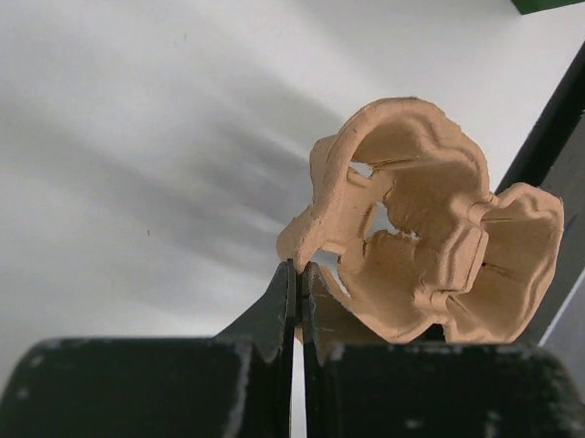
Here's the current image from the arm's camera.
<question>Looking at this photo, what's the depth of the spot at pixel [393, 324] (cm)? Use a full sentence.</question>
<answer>Along the camera's viewing axis, the spot at pixel [393, 324] is 18.6 cm out.</answer>
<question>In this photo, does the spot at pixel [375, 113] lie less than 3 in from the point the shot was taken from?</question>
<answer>No</answer>
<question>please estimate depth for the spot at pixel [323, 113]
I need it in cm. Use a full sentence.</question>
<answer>From the lens, the spot at pixel [323, 113] is about 23.6 cm away.</answer>
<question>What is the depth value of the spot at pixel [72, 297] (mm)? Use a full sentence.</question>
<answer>From where the picture was taken, the spot at pixel [72, 297] is about 205 mm away.</answer>
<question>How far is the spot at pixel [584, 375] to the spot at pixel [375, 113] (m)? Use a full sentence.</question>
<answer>The segment joining the spot at pixel [584, 375] and the spot at pixel [375, 113] has a length of 0.477 m.</answer>
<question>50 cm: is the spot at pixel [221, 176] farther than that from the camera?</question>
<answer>No</answer>
